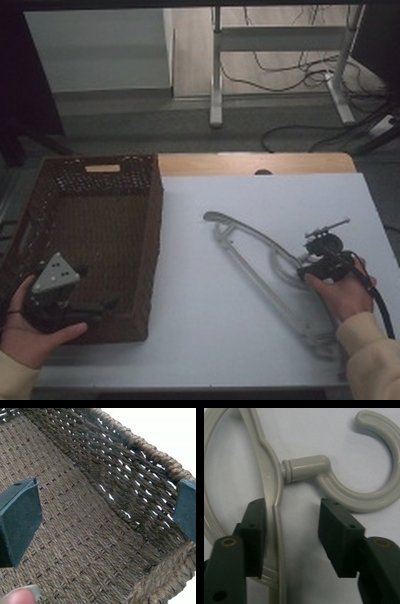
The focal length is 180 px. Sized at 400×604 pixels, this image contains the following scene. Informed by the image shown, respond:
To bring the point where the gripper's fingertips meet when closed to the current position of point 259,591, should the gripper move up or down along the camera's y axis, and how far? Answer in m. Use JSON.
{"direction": "down", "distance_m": 0.045}

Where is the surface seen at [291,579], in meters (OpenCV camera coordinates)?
(-0.006, 0.045, 0.108)

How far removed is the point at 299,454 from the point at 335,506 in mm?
48

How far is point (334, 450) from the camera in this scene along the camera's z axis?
0.12 m

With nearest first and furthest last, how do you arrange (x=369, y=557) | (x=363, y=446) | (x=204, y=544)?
1. (x=369, y=557)
2. (x=204, y=544)
3. (x=363, y=446)

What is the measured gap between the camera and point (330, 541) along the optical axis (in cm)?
8.4

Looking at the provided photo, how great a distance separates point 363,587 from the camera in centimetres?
6.9

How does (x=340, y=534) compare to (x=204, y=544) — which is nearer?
(x=340, y=534)

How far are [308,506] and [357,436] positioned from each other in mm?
57

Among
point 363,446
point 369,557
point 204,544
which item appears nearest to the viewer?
point 369,557

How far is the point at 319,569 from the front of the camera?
4.36 inches

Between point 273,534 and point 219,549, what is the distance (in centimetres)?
3.4

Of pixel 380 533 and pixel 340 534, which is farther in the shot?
pixel 380 533

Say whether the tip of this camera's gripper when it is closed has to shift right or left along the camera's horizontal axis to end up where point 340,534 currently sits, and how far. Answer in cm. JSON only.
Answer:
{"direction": "right", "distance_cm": 2.3}

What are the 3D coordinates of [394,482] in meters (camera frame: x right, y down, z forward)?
(0.057, -0.015, 0.120)

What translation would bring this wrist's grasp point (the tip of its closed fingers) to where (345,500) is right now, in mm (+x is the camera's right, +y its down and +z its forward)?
(34, -10, 1)

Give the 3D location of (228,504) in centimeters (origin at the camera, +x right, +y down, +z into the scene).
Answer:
(-4.7, -0.1, 10.8)

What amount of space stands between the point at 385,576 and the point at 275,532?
0.05m

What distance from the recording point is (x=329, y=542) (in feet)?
0.28

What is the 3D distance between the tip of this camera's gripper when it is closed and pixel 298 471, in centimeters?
2.8

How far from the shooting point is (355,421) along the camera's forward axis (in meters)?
0.12

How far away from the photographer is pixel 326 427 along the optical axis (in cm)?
12.2

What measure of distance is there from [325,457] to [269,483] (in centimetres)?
4.0

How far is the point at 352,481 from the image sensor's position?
0.12m

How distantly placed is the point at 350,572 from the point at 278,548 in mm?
34

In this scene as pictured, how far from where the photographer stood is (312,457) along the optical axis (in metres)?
0.11

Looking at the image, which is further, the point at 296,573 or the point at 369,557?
the point at 296,573
